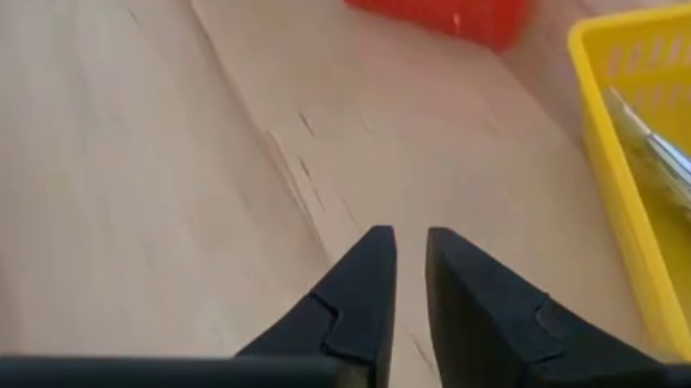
Prompt: How far apart, point to point, are the spot at pixel (188, 337) and the spot at pixel (45, 303) (inches)?
Response: about 2.6in

Prompt: Estimate how far from the lens the spot at pixel (479, 152) is. [inches]
Response: about 9.0in

Prompt: Could you tell me how far apart the spot at pixel (283, 207) and the spot at pixel (479, 152) really are (inches)?
Response: about 3.3in

Prompt: depth of the spot at pixel (255, 240)
[inches]
Response: about 9.1in

Prompt: Find the distance between the spot at pixel (45, 303) and the camera. [inches]
Response: about 9.2in

Prompt: Camera-to-spot at pixel (33, 235) range (inches)?
Response: about 9.8in

Prompt: What depth does the camera see the spot at pixel (188, 337) at (inches)?
Response: about 8.6in

